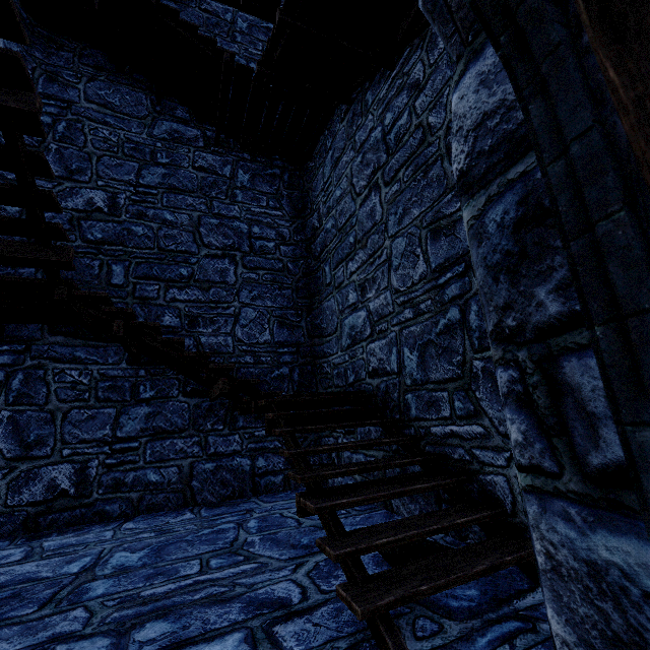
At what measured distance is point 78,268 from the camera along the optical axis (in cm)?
598

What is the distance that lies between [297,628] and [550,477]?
2.15m

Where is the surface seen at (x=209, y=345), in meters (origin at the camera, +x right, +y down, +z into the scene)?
(-2.31, 0.42, 6.51)

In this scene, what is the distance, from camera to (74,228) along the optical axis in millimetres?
6145

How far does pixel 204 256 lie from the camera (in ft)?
22.9

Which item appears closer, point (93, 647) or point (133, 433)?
point (93, 647)

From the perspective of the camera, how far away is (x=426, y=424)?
395cm

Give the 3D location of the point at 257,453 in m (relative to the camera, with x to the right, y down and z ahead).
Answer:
(-1.31, 2.50, 6.31)

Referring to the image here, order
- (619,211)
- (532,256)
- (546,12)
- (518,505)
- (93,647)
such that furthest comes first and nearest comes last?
(518,505) → (93,647) → (532,256) → (546,12) → (619,211)

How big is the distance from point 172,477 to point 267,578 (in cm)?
350

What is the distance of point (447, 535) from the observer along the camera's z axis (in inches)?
141

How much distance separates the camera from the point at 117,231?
21.1ft

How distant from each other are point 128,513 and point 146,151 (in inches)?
281

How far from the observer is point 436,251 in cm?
390

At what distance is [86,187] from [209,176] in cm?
243

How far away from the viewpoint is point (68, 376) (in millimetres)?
5492

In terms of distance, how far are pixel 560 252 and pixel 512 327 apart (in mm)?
295

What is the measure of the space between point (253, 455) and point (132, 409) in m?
2.32

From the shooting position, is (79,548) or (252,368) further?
(252,368)

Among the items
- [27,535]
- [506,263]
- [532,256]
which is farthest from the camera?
[27,535]

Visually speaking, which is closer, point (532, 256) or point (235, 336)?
point (532, 256)

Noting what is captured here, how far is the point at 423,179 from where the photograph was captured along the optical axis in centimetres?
417

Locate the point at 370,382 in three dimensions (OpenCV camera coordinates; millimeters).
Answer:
(719, 913, 5172)
